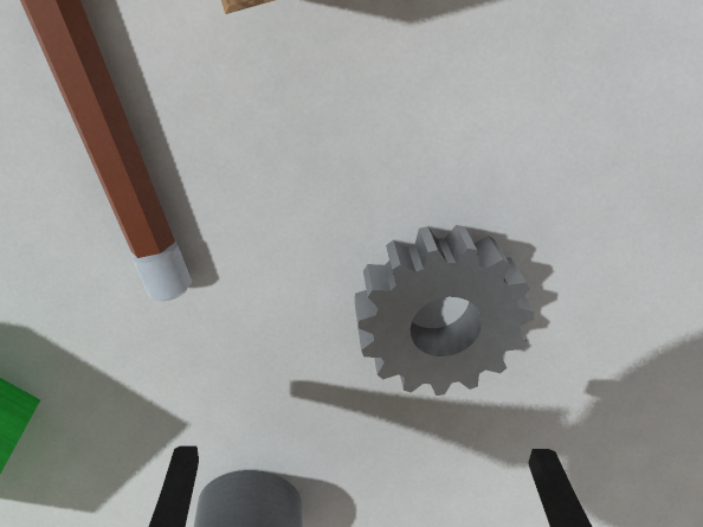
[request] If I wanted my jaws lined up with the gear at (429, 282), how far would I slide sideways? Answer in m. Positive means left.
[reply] -0.013
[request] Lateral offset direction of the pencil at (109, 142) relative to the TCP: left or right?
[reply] left
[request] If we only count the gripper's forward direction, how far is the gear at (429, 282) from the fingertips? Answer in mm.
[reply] 17
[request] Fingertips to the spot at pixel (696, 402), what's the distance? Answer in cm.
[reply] 9.2
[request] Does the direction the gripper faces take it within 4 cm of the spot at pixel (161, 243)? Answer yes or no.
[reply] No.
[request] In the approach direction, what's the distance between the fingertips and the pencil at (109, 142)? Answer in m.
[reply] 0.018
